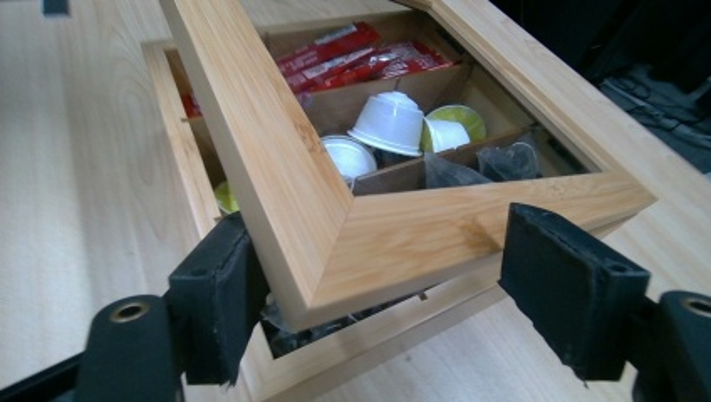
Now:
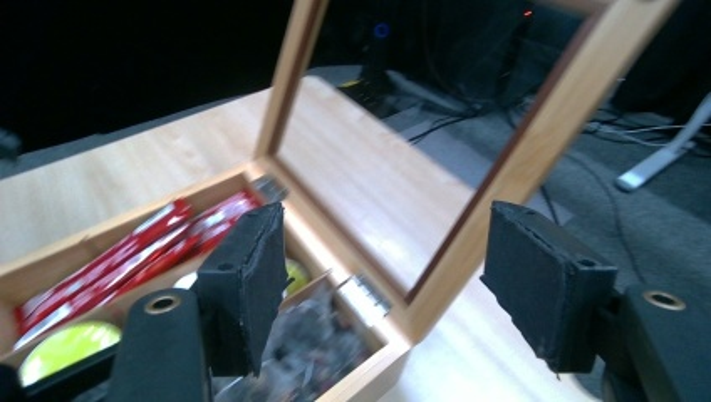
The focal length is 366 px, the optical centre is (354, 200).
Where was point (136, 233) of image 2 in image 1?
[317, 44]
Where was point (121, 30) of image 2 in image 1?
out of view
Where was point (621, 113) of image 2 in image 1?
[703, 116]
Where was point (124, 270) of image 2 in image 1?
[308, 76]
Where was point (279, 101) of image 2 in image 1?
out of view
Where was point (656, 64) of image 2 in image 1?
out of view
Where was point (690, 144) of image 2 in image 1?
out of view
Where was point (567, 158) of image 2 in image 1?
hidden
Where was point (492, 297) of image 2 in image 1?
[654, 215]
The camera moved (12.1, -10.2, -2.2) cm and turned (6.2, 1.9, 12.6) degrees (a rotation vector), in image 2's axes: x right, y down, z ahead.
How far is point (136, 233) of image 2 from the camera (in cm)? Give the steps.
In image 1: (317, 44)
Lens distortion: small
With the camera's turn undone = (317, 44) rotated by (-6.2, -1.9, -12.6) degrees = (279, 100)
Shift in x = 279 - 136 = 143 px
Pixels from centre = 279 - 354 = -75 px
Depth = (focal length * move right - pixels from centre * move ahead) / shift = (366 * 12.1 - (-75) * (-2.2)) / 143 = (4428.6 - 165) / 143 = 4263.6 / 143 = 29.8 cm
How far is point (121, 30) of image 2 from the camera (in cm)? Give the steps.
In image 1: out of view, so can't triangulate
Estimated depth ≈ 121.5 cm
